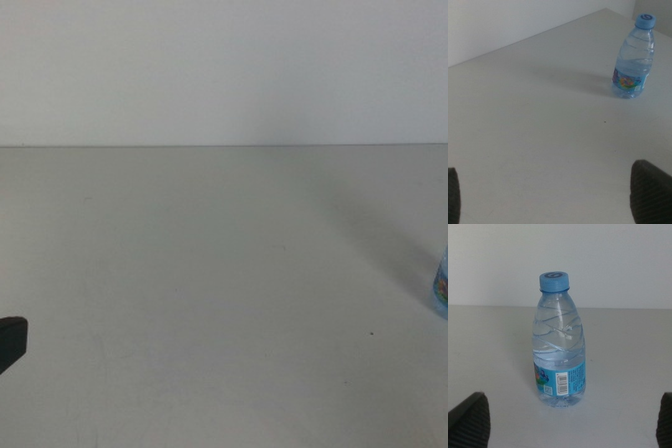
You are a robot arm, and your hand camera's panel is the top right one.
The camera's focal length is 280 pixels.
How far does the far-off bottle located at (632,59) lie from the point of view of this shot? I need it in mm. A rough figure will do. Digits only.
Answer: 513
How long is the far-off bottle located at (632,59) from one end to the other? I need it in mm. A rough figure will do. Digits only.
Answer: 165
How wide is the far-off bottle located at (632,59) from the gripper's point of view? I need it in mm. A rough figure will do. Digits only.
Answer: 63
